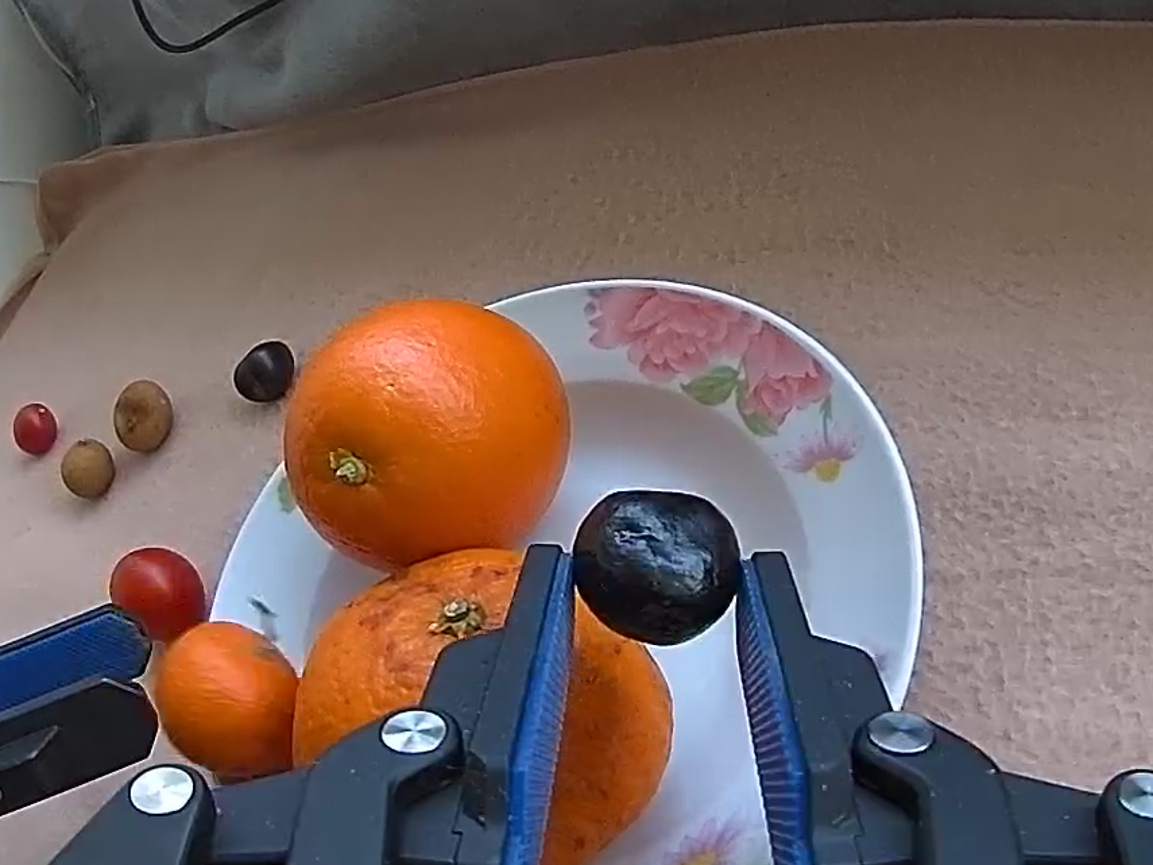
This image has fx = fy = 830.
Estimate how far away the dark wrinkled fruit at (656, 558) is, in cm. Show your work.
Physical size ≈ 2.3 cm
Edge pixels: (656, 491), (656, 647)
Size in pixels = 647 - 491 = 156 px
Depth = focal length × physical size / size in pixels = 830 × 2.3 / 156 = 12.2 cm
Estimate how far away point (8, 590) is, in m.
0.280
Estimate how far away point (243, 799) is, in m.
0.070
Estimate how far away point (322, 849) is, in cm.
6.0
